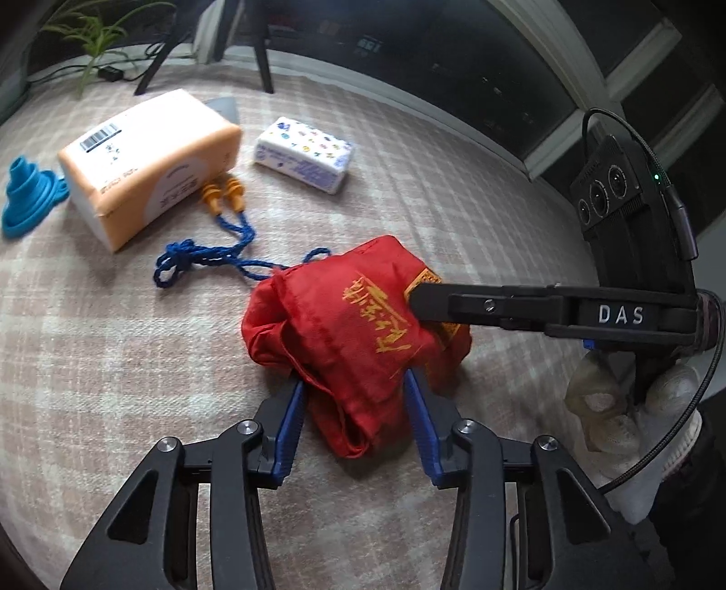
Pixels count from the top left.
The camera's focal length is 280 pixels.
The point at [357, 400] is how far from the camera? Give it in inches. Around 4.3in.
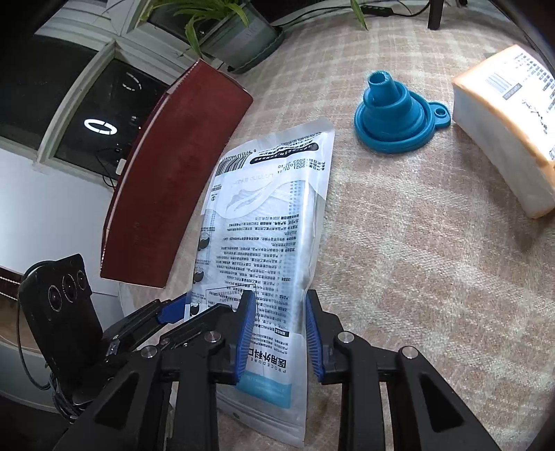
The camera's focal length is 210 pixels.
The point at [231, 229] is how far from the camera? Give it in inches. Around 6.2in.
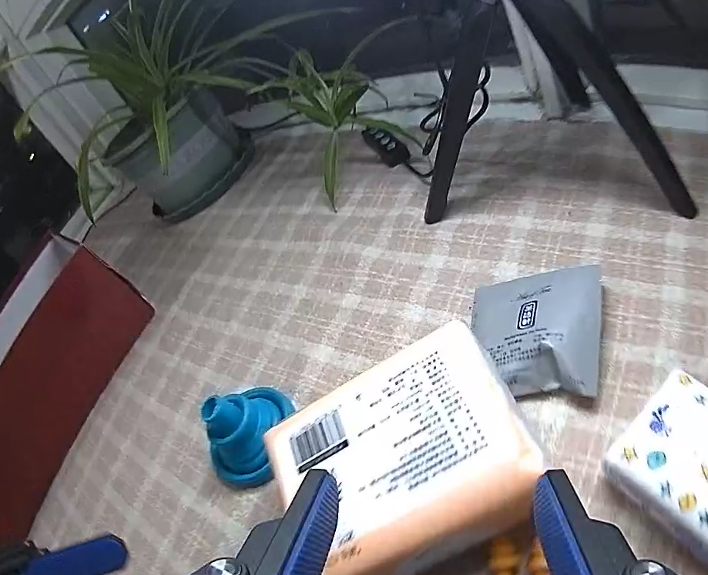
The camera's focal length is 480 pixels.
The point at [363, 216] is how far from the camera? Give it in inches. Around 14.3in.
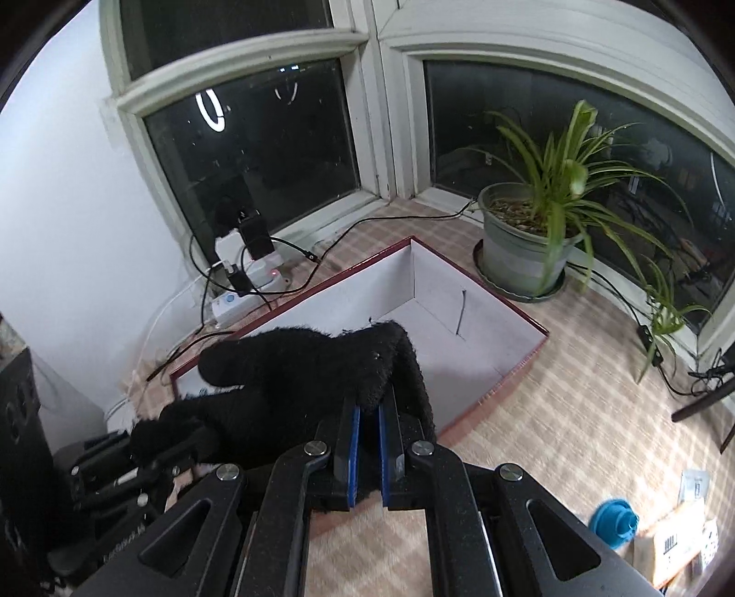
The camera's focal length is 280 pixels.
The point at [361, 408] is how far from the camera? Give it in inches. Around 4.0in.
